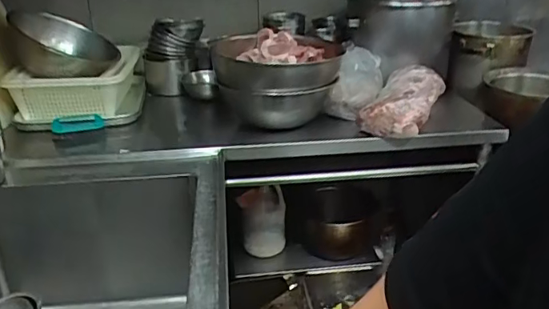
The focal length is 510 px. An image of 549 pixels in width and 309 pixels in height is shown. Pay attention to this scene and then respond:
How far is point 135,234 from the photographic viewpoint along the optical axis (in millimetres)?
1250

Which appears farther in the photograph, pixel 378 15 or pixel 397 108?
pixel 378 15

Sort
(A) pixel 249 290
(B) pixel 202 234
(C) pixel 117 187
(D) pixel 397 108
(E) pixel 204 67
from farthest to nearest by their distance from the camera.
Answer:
(E) pixel 204 67 → (A) pixel 249 290 → (D) pixel 397 108 → (C) pixel 117 187 → (B) pixel 202 234

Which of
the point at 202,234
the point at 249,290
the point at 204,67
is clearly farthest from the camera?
the point at 204,67

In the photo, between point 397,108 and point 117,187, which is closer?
point 117,187

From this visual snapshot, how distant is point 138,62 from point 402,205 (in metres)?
1.082

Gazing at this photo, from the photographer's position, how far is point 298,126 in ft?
4.570

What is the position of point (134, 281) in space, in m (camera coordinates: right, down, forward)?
(-0.356, 0.324, 1.290)

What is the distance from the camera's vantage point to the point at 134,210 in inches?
47.66

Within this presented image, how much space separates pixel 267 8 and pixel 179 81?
425mm

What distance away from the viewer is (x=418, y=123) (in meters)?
1.317

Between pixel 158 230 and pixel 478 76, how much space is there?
1.150 metres

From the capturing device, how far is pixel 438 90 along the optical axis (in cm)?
142.4

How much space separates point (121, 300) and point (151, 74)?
0.822 m

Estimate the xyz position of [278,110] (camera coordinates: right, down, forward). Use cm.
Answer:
(1.2, -11.6, 134.5)

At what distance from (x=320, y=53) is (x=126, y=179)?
24.10 inches

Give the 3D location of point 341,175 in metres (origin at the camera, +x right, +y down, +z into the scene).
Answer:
(0.183, 0.058, 1.384)

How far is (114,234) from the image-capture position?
122.8cm

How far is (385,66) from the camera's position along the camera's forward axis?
1.503 meters

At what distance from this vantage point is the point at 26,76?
1481 millimetres

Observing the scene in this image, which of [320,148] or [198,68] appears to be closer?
[320,148]

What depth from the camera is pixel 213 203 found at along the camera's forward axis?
105.0 cm

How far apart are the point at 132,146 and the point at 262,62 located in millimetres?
399
